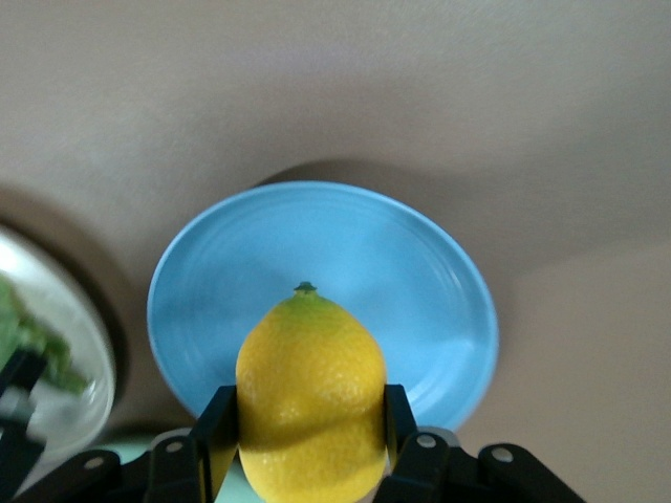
From the camera, how far is the point at column 600, row 81? In cm, please. Just the number. Answer: 18.8
Please tell me the depth of the lemon at column 310, row 393 as seen from the camera. In cm, please. Just the number. Answer: 13.9
Let me know the depth of the point at column 5, row 132. In cm, please. Just the number. Answer: 22.9
